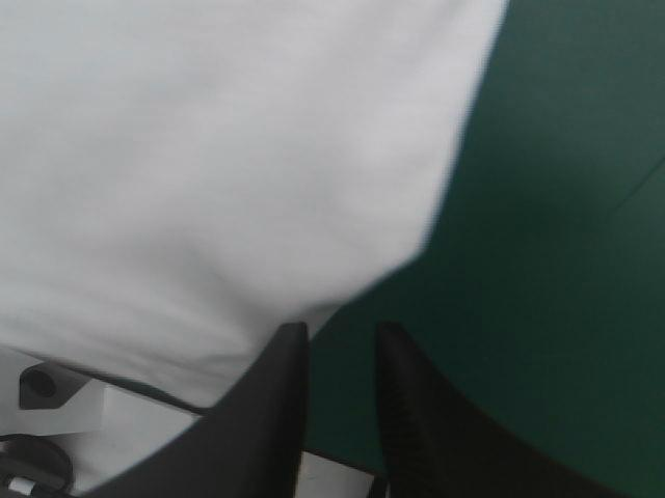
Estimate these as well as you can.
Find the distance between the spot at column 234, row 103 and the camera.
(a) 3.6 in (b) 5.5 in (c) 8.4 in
(b) 5.5 in

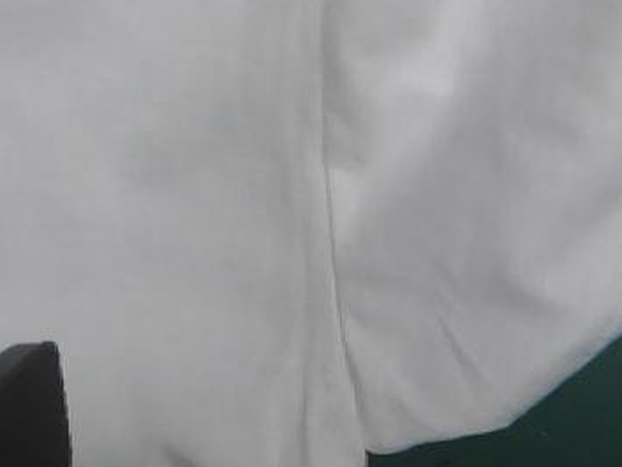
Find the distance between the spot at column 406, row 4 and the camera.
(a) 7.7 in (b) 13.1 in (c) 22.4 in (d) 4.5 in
(a) 7.7 in

